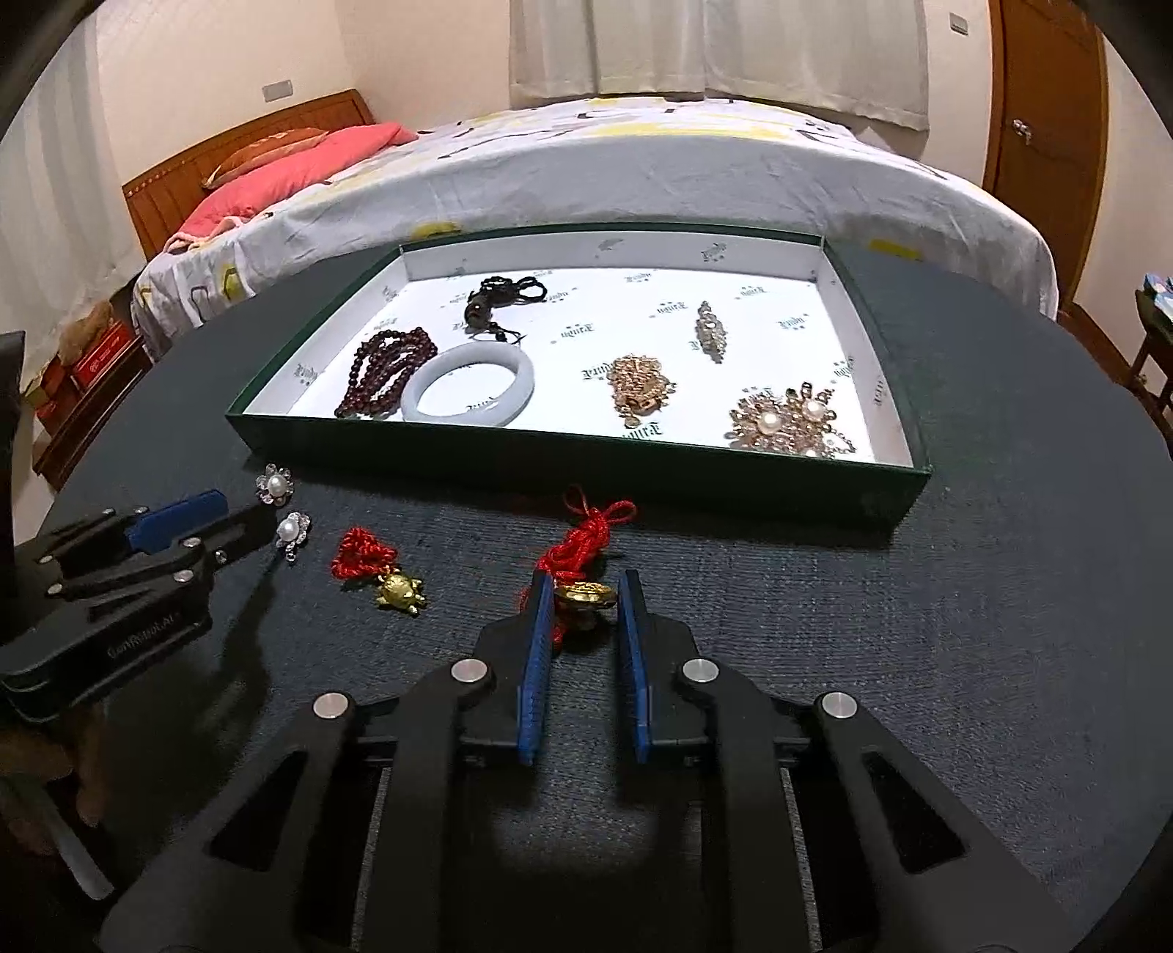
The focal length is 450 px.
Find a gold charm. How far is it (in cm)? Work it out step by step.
Position in the image: (641, 388)
Endpoints: (614, 401), (660, 371)
Size in pixels = √((660 - 614)² + (401 - 371)²) = 55 px
Actual size ≈ 2.6 cm
Distance from the camera = focal length · actual size / size in pixels = 450 · 2.6 / 55 = 21.3 cm
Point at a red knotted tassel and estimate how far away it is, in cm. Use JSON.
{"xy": [564, 561], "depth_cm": 13.6}
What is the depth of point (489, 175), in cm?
47.3
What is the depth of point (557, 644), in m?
0.132
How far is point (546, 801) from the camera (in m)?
0.102
